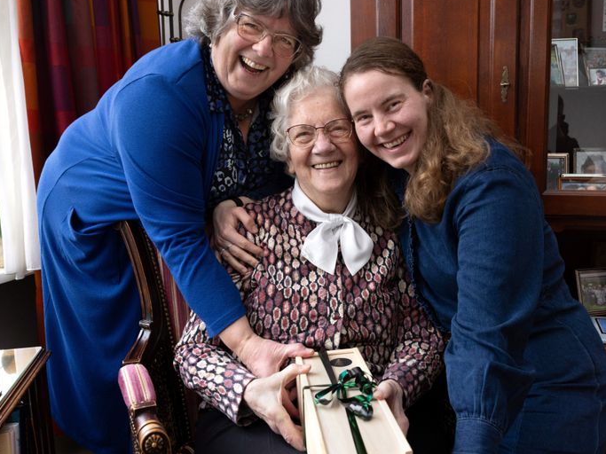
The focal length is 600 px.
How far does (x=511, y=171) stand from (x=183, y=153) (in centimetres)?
70

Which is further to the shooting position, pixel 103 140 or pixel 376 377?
pixel 103 140

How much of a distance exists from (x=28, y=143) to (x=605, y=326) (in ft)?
6.59

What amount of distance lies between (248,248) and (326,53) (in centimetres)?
142

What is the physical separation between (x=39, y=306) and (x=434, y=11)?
166 cm

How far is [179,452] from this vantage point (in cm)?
146

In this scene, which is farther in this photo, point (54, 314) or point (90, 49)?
point (90, 49)

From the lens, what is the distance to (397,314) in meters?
1.37

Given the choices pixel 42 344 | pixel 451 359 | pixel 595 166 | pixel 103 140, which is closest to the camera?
pixel 451 359

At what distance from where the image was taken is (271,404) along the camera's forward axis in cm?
115

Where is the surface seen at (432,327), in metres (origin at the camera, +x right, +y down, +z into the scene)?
(0.30, 0.23, 1.38)

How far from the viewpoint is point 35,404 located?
1490 millimetres

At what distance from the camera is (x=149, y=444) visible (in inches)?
43.1

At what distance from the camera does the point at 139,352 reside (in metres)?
1.41

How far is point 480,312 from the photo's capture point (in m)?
1.10

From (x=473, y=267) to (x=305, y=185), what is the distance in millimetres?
461

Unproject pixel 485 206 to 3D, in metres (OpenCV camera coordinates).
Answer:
(0.35, -0.04, 1.13)

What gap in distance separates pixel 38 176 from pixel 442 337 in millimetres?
1489

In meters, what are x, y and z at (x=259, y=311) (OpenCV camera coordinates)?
(-0.10, 0.19, 1.34)

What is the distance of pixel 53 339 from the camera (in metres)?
1.86

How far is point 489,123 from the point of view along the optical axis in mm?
1351

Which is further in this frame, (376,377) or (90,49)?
(90,49)

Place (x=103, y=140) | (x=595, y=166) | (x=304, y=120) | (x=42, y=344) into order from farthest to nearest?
1. (x=42, y=344)
2. (x=595, y=166)
3. (x=103, y=140)
4. (x=304, y=120)
